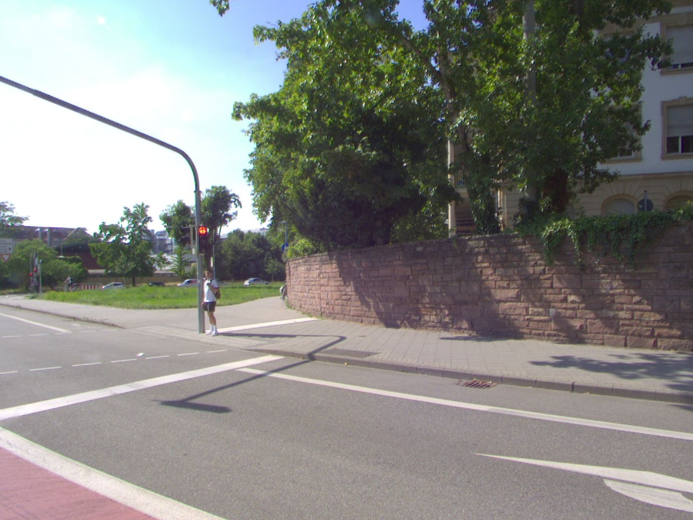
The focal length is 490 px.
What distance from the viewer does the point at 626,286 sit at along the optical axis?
9717 mm

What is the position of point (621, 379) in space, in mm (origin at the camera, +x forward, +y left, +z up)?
(7334, -4101, -1718)

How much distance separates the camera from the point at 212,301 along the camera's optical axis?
1433cm

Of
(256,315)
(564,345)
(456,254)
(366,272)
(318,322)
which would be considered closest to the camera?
(564,345)

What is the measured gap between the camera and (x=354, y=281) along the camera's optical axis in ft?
53.0

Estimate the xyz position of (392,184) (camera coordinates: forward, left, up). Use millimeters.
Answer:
(14321, -1310, 2090)

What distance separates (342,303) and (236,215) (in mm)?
39772

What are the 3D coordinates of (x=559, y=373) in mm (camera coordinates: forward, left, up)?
(7811, -3387, -1734)

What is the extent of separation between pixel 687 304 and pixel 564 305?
2.16 meters

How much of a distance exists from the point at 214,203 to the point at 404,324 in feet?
140

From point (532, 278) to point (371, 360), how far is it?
4.34 meters

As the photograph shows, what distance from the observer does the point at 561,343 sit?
34.4ft

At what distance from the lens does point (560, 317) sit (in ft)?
34.7

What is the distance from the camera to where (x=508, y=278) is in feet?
37.6

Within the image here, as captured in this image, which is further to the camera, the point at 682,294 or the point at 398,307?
the point at 398,307

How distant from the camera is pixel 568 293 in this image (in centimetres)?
1047

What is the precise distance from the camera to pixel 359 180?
15145mm

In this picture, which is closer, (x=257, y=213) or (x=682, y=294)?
(x=682, y=294)

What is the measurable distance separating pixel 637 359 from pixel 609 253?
7.05 ft

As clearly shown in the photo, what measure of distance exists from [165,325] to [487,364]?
40.9 feet

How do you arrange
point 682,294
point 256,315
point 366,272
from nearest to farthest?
point 682,294
point 366,272
point 256,315

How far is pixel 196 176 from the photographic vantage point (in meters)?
14.9

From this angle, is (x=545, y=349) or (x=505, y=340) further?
(x=505, y=340)
